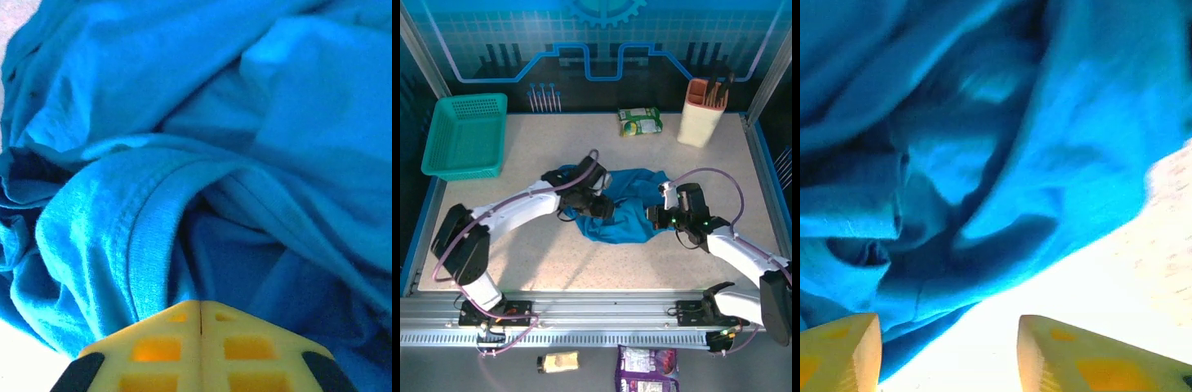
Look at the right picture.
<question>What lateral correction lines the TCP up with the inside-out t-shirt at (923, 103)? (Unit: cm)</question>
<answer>0.9 cm left</answer>
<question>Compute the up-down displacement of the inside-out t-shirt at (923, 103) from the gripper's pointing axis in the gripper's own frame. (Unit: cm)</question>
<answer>3.9 cm up</answer>
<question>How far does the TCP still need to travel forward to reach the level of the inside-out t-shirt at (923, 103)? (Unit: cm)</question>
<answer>roughly 6.6 cm</answer>
